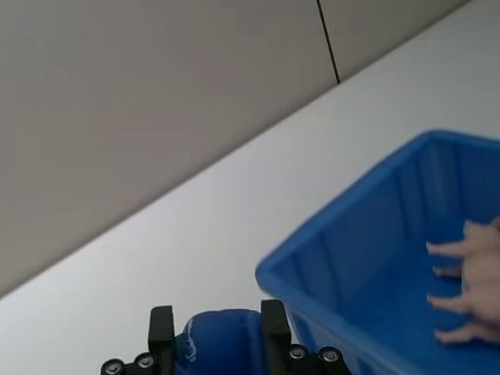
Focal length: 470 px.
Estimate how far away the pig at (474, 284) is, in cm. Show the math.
Real span ≈ 6.1 cm
Endpoints: (462, 239), (490, 342)
Apparent span = √((490 - 462)² + (342 - 239)²) = 107 px
Depth = focal length · real span / apparent span = 470 · 6.1 / 107 = 26.8 cm
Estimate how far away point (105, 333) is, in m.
0.376
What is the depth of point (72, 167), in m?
0.482
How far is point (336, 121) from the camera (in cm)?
54.3
